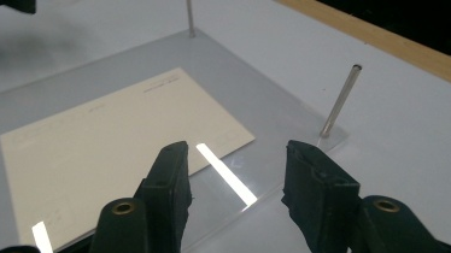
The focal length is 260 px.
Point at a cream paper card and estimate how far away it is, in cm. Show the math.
Location: (80, 156)
Endpoints: (12, 198), (230, 115)
Apparent size = sqrt((230 - 12)^2 + (198 - 115)^2) = 233 px
Physical size: about 18.9 cm
Depth = focal length * physical size / apparent size = 260 * 18.9 / 233 = 21.1 cm
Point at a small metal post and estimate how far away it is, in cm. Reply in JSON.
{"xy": [192, 34], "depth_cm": 34.6}
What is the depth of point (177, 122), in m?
0.244
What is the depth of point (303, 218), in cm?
8.4
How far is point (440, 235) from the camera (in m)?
0.174
